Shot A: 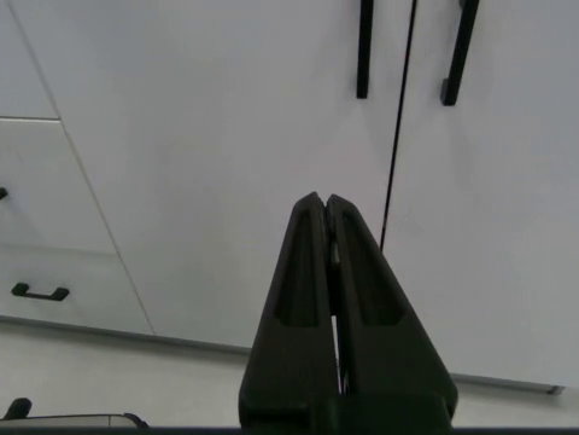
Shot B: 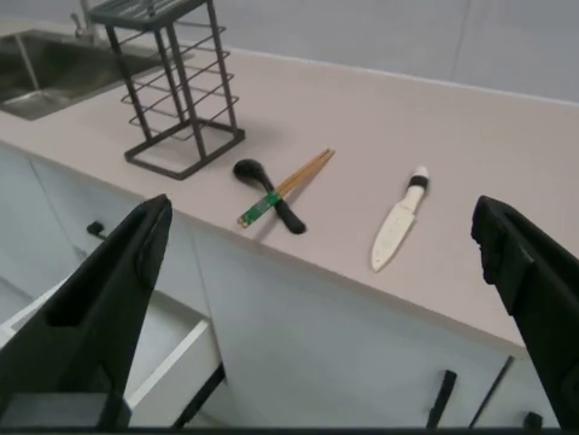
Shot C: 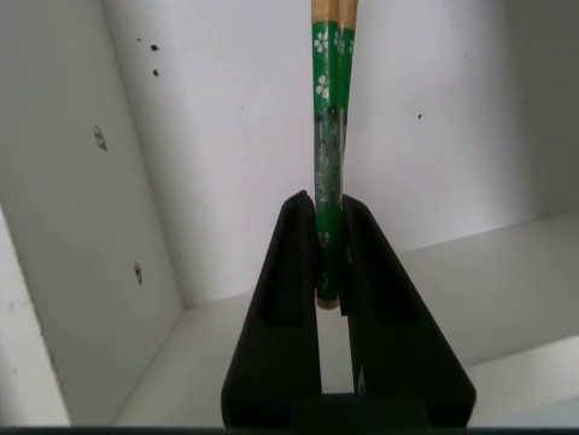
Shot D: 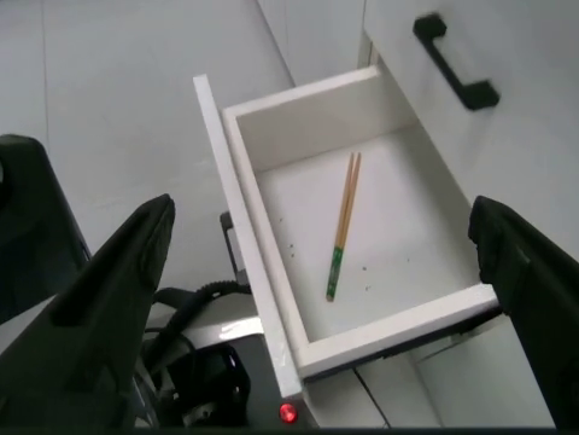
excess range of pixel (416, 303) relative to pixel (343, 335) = 129mm
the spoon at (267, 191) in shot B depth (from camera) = 478mm
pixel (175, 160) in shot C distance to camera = 231mm
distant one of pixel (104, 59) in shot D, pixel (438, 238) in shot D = pixel (104, 59) in shot D
